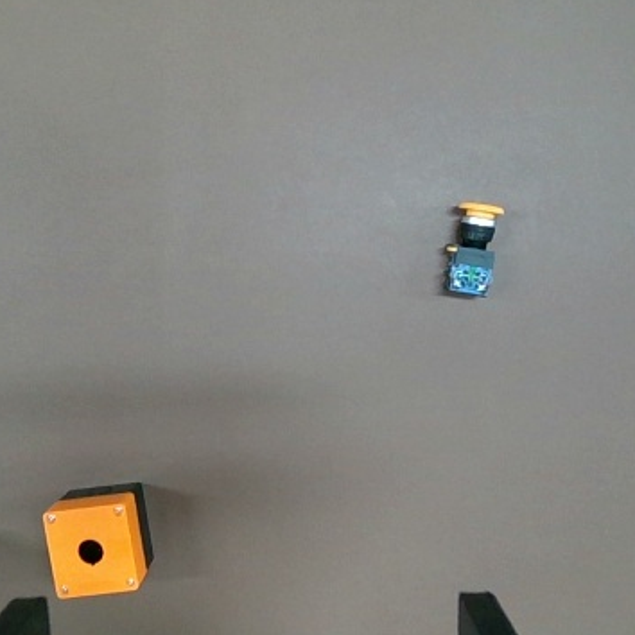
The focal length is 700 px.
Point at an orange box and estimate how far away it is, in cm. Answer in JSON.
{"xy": [99, 540], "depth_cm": 58.9}
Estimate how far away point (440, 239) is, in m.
0.617
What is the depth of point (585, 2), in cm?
59.0
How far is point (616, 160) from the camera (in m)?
0.606
